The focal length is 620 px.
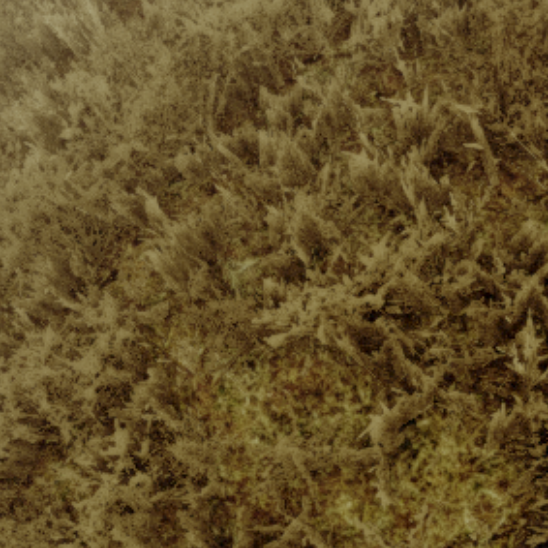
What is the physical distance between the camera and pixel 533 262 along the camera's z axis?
2938 mm

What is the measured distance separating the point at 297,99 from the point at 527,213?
53.7 inches

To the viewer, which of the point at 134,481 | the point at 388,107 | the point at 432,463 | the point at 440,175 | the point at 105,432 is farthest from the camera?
the point at 388,107

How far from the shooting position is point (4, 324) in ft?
12.3

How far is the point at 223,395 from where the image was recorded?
10.3 feet

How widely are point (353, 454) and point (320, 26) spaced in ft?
8.05

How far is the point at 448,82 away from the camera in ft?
11.7

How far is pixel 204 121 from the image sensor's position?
3.74 meters

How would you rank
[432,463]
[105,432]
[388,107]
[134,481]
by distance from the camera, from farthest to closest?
[388,107] > [105,432] > [432,463] > [134,481]

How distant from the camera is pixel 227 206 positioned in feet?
11.6

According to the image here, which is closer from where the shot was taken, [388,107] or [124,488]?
[124,488]

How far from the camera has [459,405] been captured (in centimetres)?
265

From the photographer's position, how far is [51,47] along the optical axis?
4560 mm

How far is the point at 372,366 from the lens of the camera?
2.99 metres

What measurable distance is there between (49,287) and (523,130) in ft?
8.11

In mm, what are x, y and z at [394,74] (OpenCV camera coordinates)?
(619, -1061, 3686)

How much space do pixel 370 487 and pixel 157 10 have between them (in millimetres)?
3087

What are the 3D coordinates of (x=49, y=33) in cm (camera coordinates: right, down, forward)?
(-164, -171, 452)

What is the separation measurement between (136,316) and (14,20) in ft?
7.97

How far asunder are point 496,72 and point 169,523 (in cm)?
261

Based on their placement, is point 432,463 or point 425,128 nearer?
point 432,463

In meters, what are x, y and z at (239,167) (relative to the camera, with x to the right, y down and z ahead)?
(-0.22, -0.59, 3.65)
